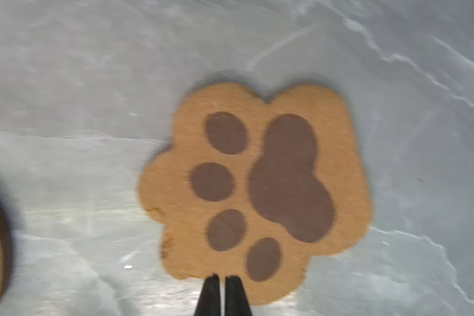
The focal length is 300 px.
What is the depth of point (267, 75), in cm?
16.0
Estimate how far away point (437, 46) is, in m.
0.16
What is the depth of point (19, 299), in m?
0.17
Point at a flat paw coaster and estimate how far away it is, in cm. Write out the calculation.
Location: (255, 191)
Opposite edges: (226, 83), (280, 297)
Span in pixels = sqrt((280 - 226)**2 + (297 - 83)**2) = 221 px
Physical span ~ 11.8 cm
Distance = focal length * physical span / span in pixels = 300 * 11.8 / 221 = 16.0 cm
